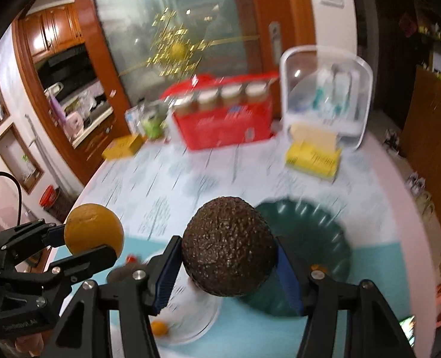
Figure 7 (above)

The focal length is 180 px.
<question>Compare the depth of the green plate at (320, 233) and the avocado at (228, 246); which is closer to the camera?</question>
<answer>The avocado.</answer>
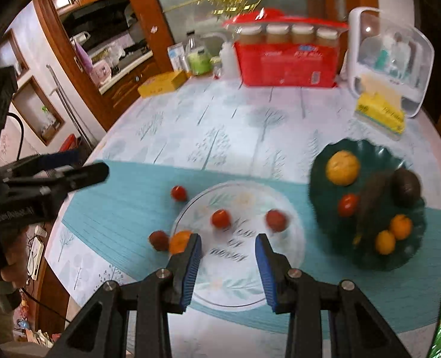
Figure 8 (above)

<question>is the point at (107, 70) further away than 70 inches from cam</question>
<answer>No.</answer>
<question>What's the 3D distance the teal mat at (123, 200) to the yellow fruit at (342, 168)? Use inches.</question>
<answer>16.1 inches.</answer>
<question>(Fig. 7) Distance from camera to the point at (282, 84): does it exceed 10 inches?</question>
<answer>Yes.</answer>
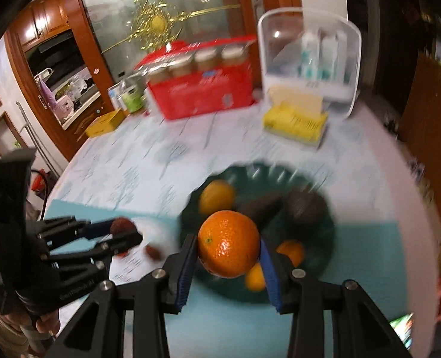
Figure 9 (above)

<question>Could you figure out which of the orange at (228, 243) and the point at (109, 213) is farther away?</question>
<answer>The point at (109, 213).</answer>
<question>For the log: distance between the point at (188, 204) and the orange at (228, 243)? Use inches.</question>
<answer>8.0 inches.</answer>
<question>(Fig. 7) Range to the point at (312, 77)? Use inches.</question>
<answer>16.9 inches.</answer>
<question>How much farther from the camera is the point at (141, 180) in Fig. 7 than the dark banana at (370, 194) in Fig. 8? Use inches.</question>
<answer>14.3 inches.</answer>
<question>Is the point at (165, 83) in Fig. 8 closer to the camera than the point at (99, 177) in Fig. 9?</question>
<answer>No.</answer>
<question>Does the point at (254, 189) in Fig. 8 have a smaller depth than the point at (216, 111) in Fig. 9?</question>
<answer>Yes.</answer>
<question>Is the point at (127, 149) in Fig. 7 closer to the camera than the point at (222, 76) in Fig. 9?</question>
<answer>No.</answer>
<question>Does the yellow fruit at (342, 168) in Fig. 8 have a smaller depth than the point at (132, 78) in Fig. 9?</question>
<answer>Yes.</answer>
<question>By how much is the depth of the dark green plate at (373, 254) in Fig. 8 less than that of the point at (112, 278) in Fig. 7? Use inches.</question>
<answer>4.8 inches.</answer>
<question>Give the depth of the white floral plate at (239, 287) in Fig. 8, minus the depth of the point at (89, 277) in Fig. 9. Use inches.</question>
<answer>4.8 inches.</answer>
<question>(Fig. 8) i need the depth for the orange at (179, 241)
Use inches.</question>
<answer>9.1 inches.</answer>
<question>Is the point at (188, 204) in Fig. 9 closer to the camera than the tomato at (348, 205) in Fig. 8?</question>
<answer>No.</answer>
